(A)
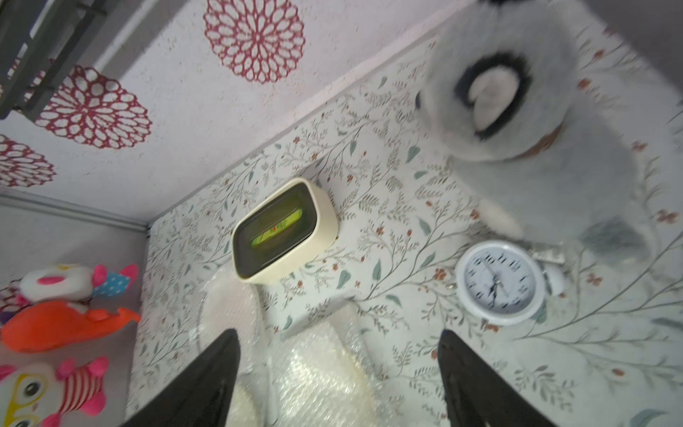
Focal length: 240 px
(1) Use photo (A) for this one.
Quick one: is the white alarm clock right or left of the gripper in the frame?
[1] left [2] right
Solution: 2
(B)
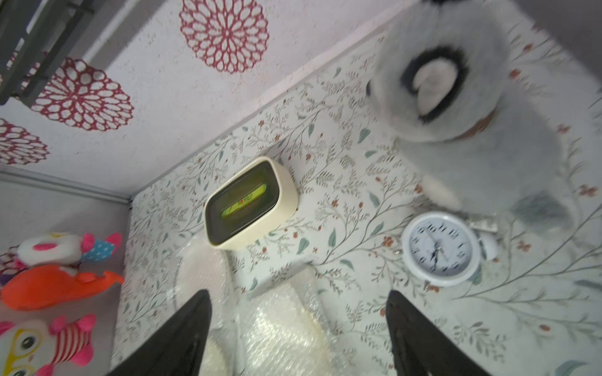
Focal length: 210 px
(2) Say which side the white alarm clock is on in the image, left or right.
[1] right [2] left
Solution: 1
